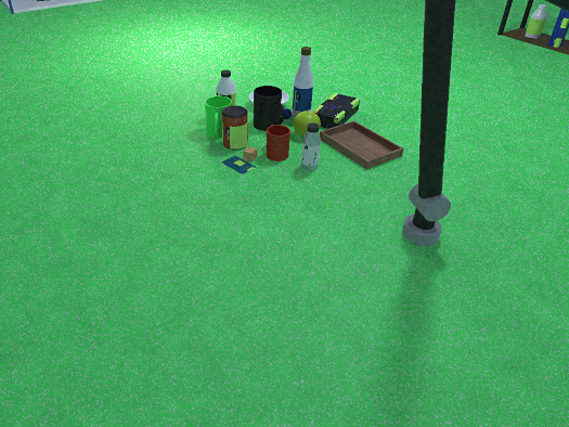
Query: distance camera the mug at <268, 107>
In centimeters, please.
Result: 150
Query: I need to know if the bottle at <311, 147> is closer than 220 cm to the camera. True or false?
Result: True.
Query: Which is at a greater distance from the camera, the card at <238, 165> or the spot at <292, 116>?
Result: spot at <292, 116>
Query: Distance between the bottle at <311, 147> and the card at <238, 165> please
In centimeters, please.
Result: 21
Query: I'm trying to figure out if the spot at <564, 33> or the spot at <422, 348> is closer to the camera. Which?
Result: spot at <422, 348>
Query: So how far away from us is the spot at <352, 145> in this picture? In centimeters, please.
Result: 149
